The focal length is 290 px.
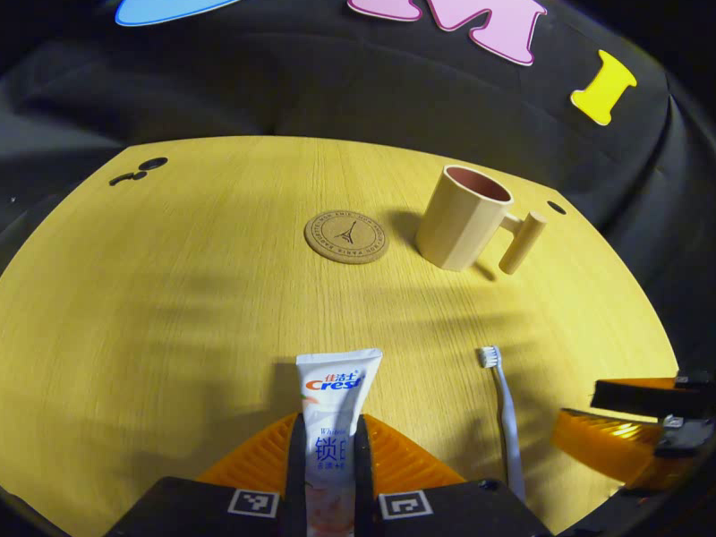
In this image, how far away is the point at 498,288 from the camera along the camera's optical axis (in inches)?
11.45

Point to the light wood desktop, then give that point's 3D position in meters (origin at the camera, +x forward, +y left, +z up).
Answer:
(138, 305), at (0.190, 0.186, -0.031)

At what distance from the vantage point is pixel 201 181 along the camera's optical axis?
1.124 ft

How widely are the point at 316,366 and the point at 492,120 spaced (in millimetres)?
609

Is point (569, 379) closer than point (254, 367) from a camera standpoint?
No

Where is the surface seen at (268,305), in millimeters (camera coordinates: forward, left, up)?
(221, 72, -33)

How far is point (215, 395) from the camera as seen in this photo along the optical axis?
0.156 metres

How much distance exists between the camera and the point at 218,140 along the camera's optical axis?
1.481 feet

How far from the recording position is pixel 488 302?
0.892ft

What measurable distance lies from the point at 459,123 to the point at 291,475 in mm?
627

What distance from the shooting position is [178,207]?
29.4cm

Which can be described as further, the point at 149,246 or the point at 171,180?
the point at 171,180

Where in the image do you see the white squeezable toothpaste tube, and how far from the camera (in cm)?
(335, 413), 11.8 cm

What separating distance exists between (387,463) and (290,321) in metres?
0.149

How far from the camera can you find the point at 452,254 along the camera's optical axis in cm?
27.8

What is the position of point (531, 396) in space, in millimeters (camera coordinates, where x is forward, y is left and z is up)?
(199, -159, -123)

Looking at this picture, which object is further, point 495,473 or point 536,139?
point 536,139

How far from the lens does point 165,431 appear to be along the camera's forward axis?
0.126 meters

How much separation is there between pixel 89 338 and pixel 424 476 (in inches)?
10.31
